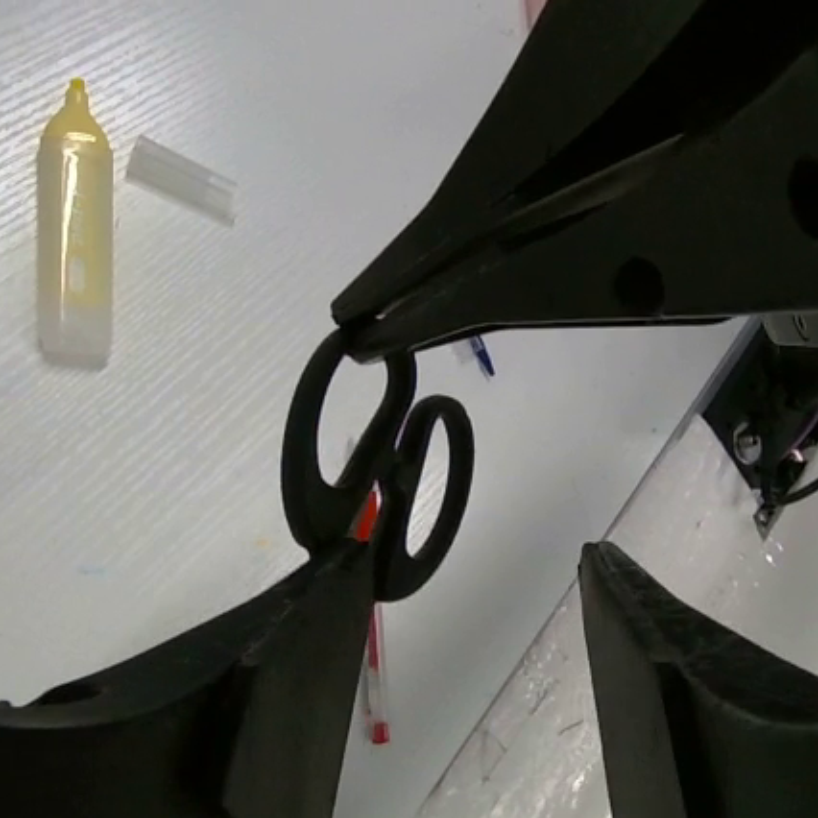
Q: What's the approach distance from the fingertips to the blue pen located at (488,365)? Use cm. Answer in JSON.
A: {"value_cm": 20.3}
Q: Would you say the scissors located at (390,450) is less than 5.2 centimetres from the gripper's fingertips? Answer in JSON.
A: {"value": true}
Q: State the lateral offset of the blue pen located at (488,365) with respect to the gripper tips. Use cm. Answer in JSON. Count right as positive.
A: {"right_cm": 0.2}
